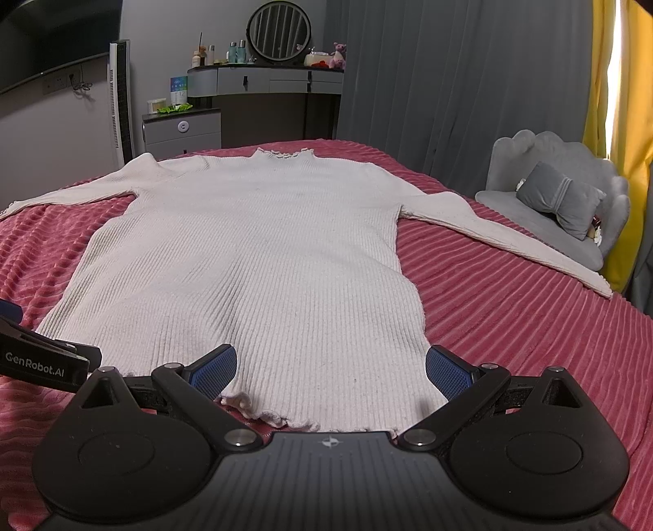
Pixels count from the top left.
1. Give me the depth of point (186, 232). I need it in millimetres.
approx. 349 millimetres
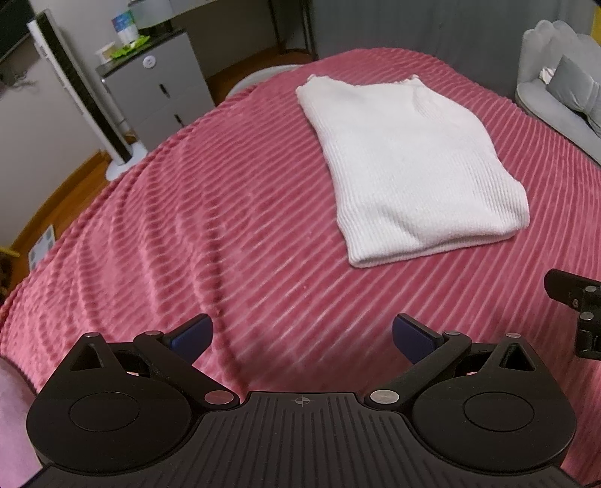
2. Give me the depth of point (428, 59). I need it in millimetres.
approx. 445 millimetres
